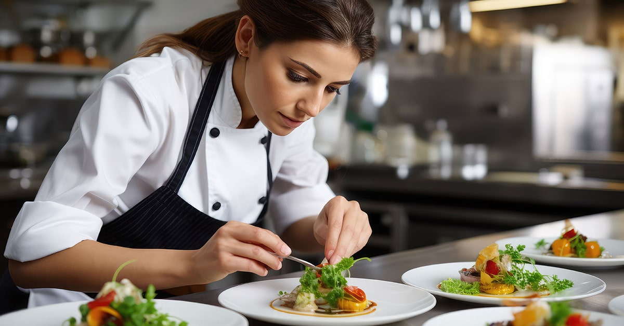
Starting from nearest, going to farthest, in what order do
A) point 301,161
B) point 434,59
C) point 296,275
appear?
point 296,275 → point 301,161 → point 434,59

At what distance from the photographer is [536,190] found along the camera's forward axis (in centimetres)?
374

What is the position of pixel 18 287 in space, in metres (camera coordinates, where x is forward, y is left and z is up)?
(1.43, 0.68, -0.29)

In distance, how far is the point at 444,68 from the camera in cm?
527

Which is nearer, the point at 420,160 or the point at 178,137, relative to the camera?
the point at 178,137

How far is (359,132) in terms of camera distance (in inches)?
217

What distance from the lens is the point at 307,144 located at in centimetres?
186

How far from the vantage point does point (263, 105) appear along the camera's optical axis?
1.41m

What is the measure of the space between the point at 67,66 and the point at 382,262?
367cm

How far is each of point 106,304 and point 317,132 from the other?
425cm

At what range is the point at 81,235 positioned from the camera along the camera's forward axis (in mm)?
1225

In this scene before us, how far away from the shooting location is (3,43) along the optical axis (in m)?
4.49

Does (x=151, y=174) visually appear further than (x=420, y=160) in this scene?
No

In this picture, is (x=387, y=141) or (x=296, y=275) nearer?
(x=296, y=275)

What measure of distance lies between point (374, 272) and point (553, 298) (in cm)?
47

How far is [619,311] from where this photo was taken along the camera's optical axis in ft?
3.34

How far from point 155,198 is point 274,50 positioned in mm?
462

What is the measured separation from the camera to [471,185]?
402 centimetres

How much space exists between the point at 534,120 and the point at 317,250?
137 inches

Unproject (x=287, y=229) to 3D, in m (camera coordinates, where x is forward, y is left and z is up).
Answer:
(1.87, 0.08, -0.20)

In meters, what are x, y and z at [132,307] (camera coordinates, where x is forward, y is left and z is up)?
(0.83, 0.24, -0.20)

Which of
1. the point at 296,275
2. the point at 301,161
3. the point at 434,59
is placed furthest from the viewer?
the point at 434,59

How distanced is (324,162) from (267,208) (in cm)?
24
